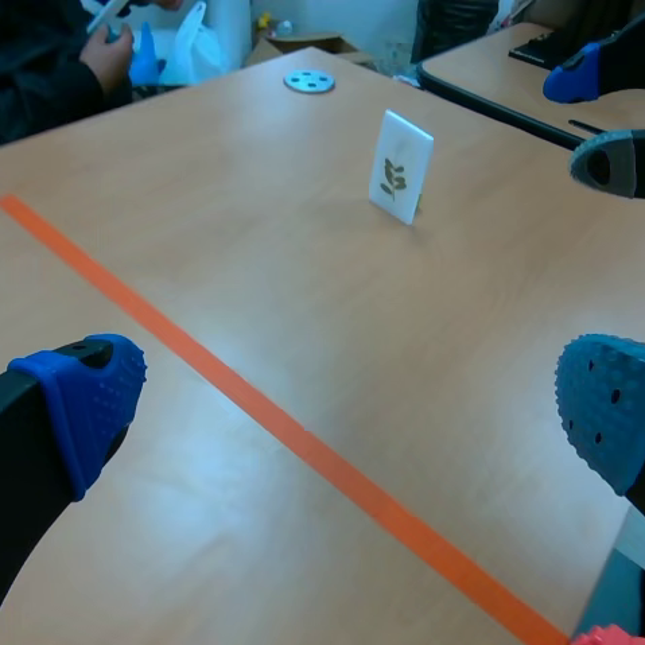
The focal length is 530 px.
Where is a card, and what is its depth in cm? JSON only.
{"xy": [404, 147], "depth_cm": 50.2}
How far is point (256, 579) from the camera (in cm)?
29.7
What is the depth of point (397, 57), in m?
2.05
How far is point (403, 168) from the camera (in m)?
0.51
